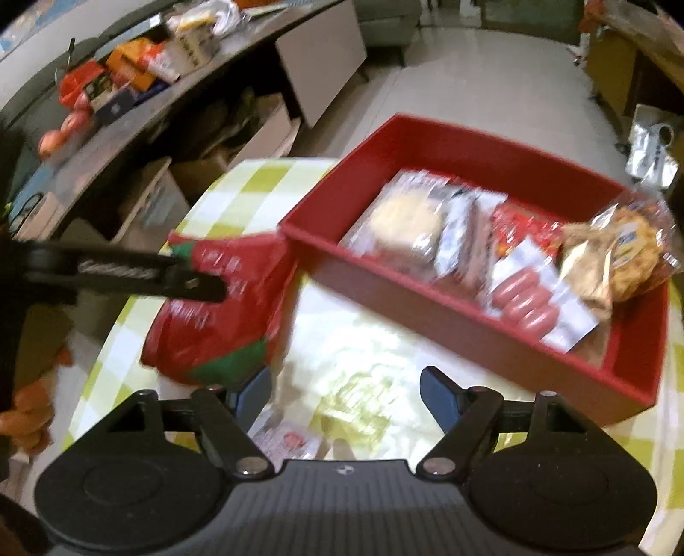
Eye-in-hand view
- From this vantage point, how far off is point (x=542, y=223)? Tell me briefly.
- Somewhere near 0.229m.
- What depth would a depth sensor at the camera report for point (x=554, y=216)? Tell me briefly.
- It's roughly 0.255m from the lens.
- So how far is point (x=331, y=151) from point (x=542, y=223)? Tell me briefly.
- That's roughly 0.736m.
